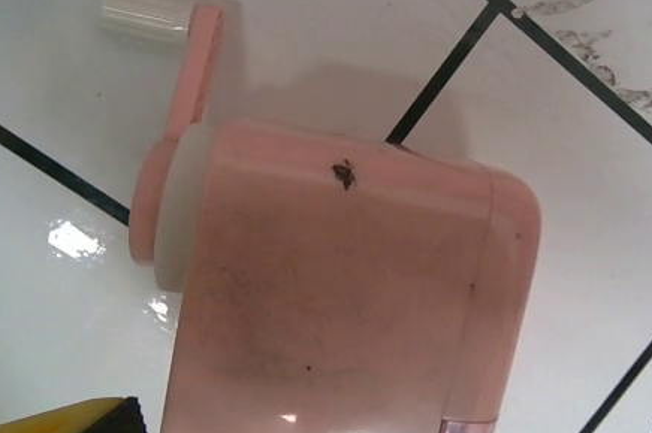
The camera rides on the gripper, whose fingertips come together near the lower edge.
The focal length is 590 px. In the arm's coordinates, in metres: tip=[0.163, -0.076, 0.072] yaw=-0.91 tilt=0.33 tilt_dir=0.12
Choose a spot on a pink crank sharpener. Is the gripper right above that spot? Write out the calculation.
Pink crank sharpener: pixel (335, 345)
Spot straight below the gripper: (394, 413)
Offset right in the image ≈ -0.009 m
Offset up in the image ≈ 0.012 m
Image right, in the arm's axes = (cos(yaw), sin(yaw)) = (cos(-0.91), sin(-0.91)) = (0.614, -0.790)
Image up, in the arm's axes = (-sin(yaw), cos(yaw)) = (0.790, 0.614)
Move = offset right × image right + offset up × image up = -0.009 × (0.614, -0.790) + 0.012 × (0.790, 0.614) = (0.004, 0.014) m
Target = tip + move = (0.163, -0.076) + (0.004, 0.014) = (0.167, -0.062) m
Distance to move = √(0.004² + 0.014²) = 0.015 m
Lined up (within 0.02 m)? 0.015 < 0.02, so yes
